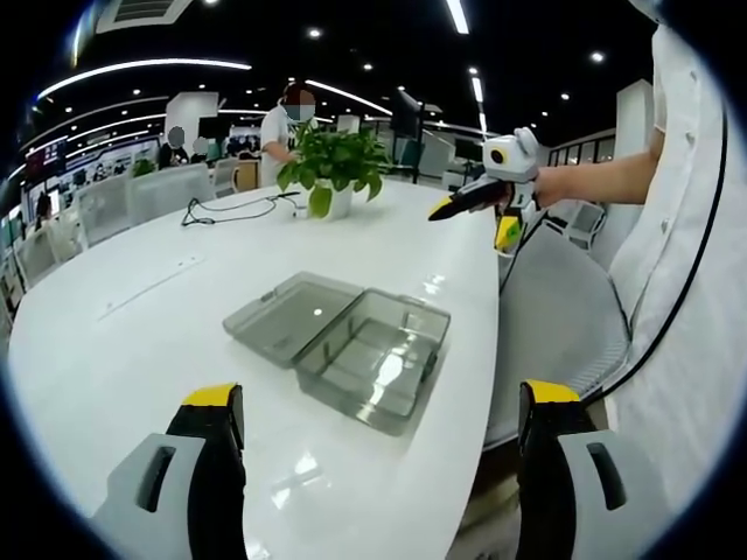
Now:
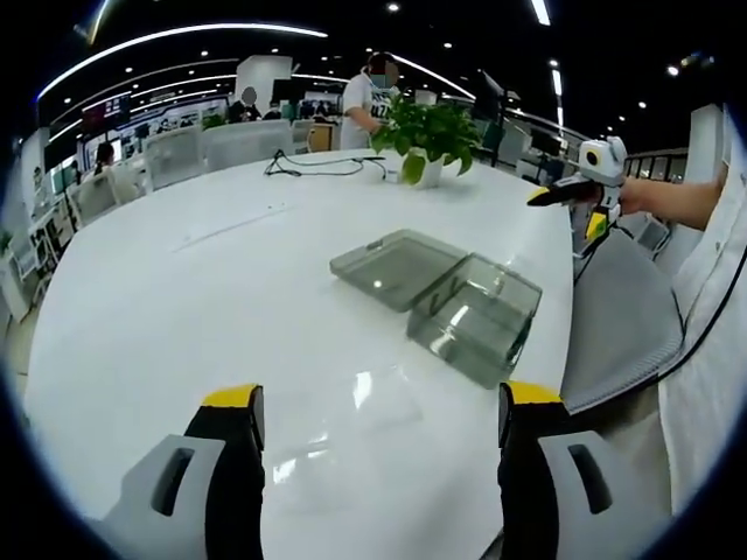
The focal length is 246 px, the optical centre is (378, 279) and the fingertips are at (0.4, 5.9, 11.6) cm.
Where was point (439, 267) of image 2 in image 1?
[333, 311]
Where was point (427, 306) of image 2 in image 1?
[319, 357]
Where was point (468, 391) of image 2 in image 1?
[373, 443]
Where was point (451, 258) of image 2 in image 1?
[347, 297]
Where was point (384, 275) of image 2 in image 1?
[277, 329]
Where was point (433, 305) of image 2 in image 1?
[327, 353]
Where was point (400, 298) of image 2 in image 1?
[286, 354]
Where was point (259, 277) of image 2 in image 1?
[167, 342]
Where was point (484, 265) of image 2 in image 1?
[383, 299]
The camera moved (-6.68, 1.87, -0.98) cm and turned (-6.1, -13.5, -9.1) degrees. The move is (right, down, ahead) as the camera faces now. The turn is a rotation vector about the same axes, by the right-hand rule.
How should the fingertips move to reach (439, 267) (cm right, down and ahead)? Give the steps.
Match in image 1: (333, 311)
Lens distortion: small
With the camera's turn undone = (333, 311) rotated by (6.1, 13.5, 9.1) degrees = (389, 282)
Disparity in x = 389 − 439 = -50 px
Pixels from centre = 389 − 378 = 11 px
Depth = (focal length × move right − pixels from centre × move ahead) ÷ disparity = (246 × (-6.68) − 11 × (-0.98)) ÷ (-50) = (-1643.28 − (-10.78)) ÷ (-50) = -1632.5 ÷ (-50) = 32.6 cm
Right of the camera = (x − centre x) × depth ÷ focal length = (439 − 378) × 32.6 ÷ 246 = 8.1 cm
Down from the camera = (y − centre y) × depth ÷ focal length = (267 − 279) × 32.6 ÷ 246 = -1.6 cm
From the fingertips = (right, down, depth) − fingertips = (8.1, -1.6, 32.6) − (0.4, 5.9, 11.6) = (7.7, -7.5, 21.0) cm
Between the fingers? no
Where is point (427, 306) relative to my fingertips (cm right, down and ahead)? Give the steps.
Match in image 1: (319, 357)
Lens distortion: too large to triangulate
Estimated depth ≈ 26.4 cm
Right of the camera ≈ 5.4 cm
Down from the camera ≈ 3.0 cm
From the fingertips = (right, down, depth) − fingertips = (5.4, 3.0, 26.4) − (0.4, 5.9, 11.6) = (5.0, -2.9, 14.8) cm
Between the fingers? no
